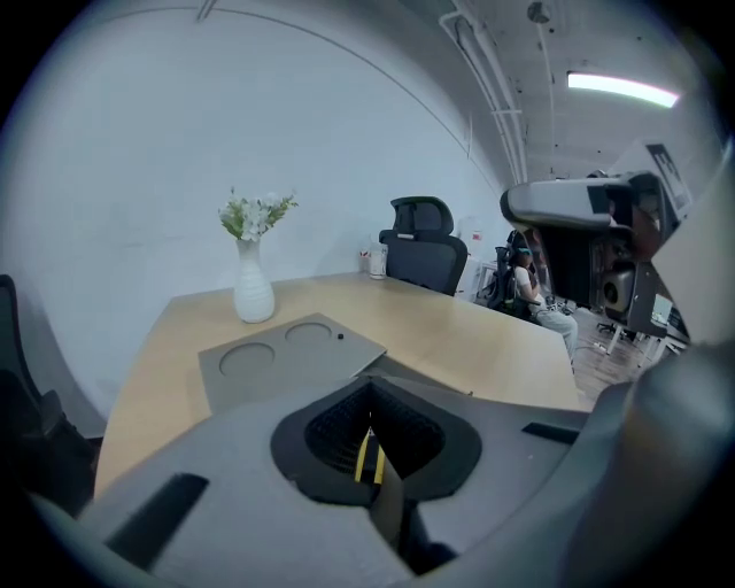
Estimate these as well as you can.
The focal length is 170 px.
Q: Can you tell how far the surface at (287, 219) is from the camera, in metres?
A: 0.700m.
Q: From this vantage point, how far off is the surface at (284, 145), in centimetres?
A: 57.4cm.
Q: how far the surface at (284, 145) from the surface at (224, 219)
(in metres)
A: 0.577m.
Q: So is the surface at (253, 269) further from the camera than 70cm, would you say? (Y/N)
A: N.
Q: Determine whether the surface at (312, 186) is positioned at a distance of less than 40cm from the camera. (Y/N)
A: N.
